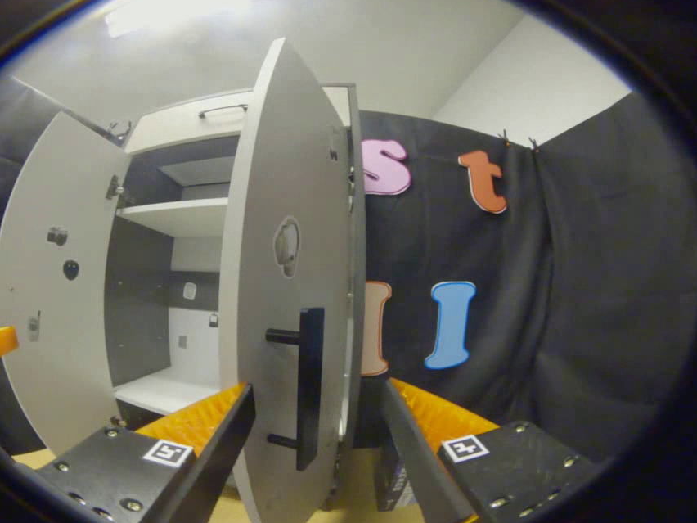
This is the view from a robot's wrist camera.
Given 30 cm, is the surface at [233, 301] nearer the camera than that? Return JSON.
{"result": true}
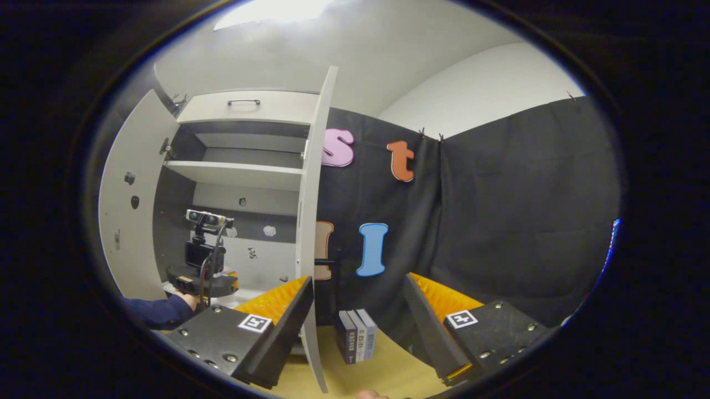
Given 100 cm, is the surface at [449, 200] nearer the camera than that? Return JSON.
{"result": true}
